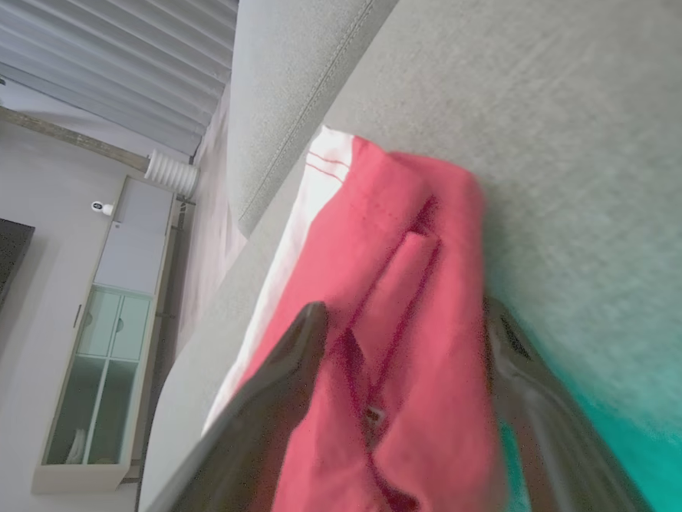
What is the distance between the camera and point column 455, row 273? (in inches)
Roughly 3.5 inches
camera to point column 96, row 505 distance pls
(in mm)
Roughly 1897 millimeters
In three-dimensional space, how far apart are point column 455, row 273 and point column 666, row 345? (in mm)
Roughly 45 millimeters
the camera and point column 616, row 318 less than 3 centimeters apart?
Nope
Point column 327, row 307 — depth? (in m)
Roughly 0.107 meters
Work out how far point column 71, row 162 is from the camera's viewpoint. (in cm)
Roughly 320.6 centimeters
